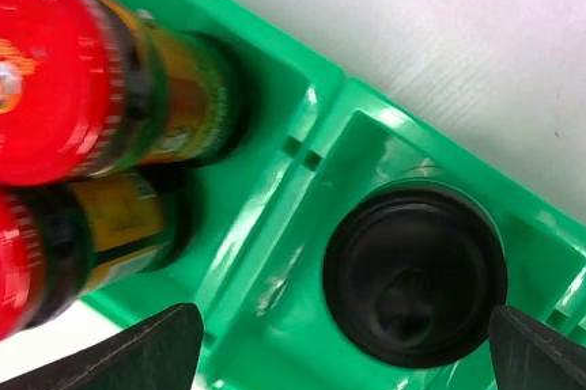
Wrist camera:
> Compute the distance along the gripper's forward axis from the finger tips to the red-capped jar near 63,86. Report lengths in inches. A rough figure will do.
2 inches
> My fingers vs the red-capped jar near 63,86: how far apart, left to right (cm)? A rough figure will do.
8 centimetres to the left
